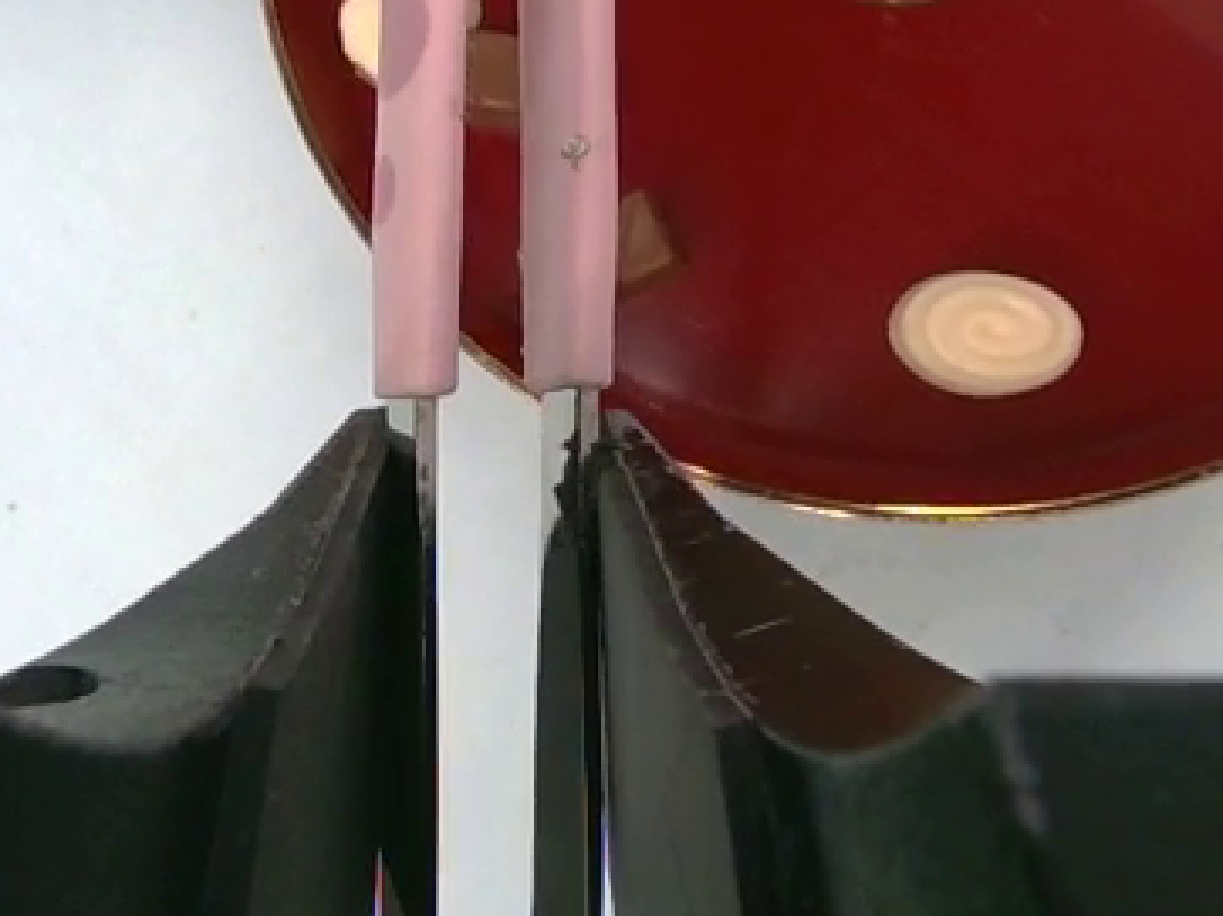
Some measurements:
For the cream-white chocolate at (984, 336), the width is 2.6 cm.
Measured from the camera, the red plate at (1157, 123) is 28.8 cm away.
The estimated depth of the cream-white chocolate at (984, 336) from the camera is 27.6 cm.
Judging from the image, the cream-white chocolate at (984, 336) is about 3.9 cm long.
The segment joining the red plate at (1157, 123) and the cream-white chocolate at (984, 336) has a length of 6.4 cm.
